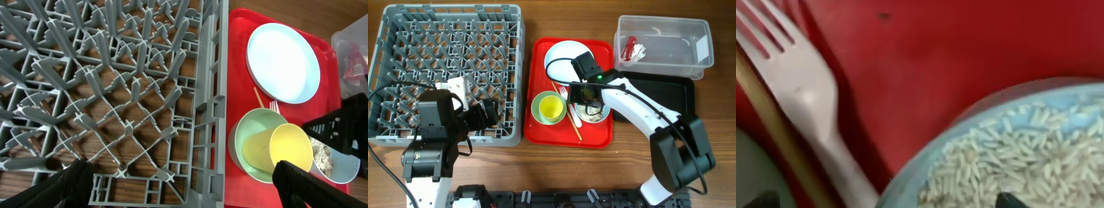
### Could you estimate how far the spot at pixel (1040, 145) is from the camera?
0.126 m

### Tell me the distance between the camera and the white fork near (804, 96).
0.135 m

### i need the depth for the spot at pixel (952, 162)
0.131 m

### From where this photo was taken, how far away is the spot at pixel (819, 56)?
0.130 m

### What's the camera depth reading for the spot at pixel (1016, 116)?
0.122 m

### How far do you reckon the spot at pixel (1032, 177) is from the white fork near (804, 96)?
0.084 m

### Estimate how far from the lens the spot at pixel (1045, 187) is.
0.130 m

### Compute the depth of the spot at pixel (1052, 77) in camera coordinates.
0.126 m

